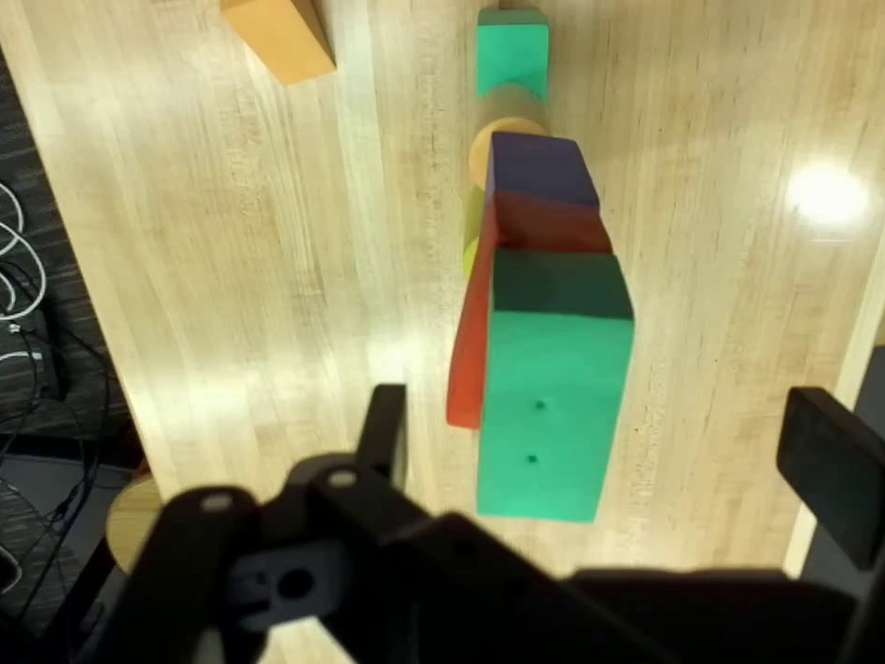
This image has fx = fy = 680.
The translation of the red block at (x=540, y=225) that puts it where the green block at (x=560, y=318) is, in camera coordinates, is 0.1 inches to the right, 1.2 inches down and 1.4 inches back.
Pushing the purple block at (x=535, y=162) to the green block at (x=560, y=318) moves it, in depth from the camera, closer
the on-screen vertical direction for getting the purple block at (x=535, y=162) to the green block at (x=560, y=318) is down
